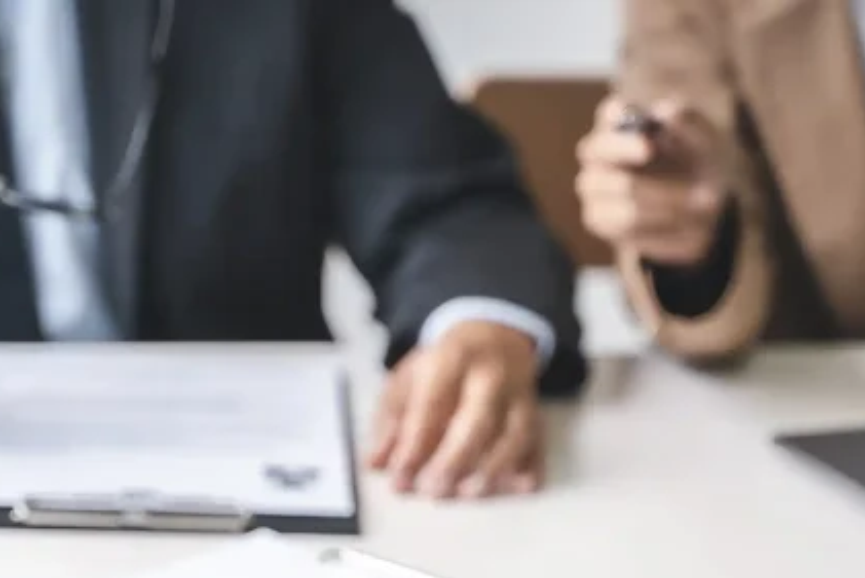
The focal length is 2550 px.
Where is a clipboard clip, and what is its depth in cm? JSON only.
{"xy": [130, 513], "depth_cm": 126.5}
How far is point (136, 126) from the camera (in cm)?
162.7
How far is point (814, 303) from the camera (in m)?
1.81
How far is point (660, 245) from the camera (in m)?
1.56
